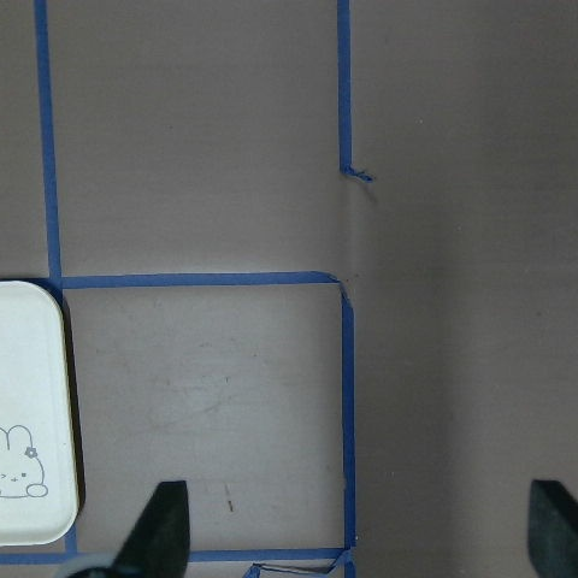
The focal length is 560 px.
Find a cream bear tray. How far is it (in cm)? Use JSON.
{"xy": [3, 458], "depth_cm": 47.2}
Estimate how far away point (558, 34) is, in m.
0.446
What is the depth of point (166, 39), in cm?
44.3
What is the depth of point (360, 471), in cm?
47.7
